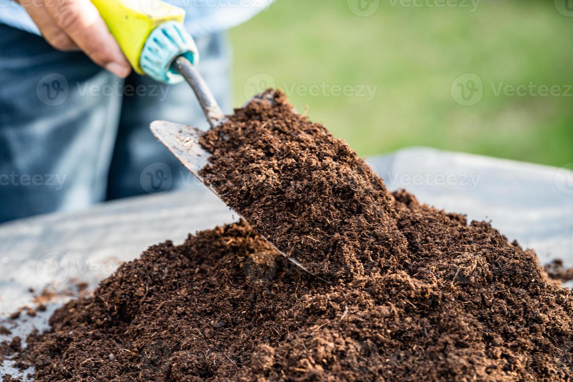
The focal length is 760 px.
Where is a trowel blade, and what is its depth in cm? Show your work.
Pixel: (195, 157)
Edge pixels: (159, 121), (313, 274)
Span in pixels = sqrt((313 - 159)^2 + (274 - 121)^2) = 217 px
True span ≈ 12.0 cm
Depth = focal length * true span / span in pixels = 760 * 12.0 / 217 = 42.0 cm
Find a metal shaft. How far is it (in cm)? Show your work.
Pixel: (200, 90)
Edge pixels: (179, 57), (220, 122)
Span in pixels = sqrt((220 - 179)^2 + (122 - 57)^2) = 77 px
True span ≈ 4.5 cm
Depth = focal length * true span / span in pixels = 760 * 4.5 / 77 = 44.4 cm
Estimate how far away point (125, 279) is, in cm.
40.6
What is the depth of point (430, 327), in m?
0.35
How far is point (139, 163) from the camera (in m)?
0.63
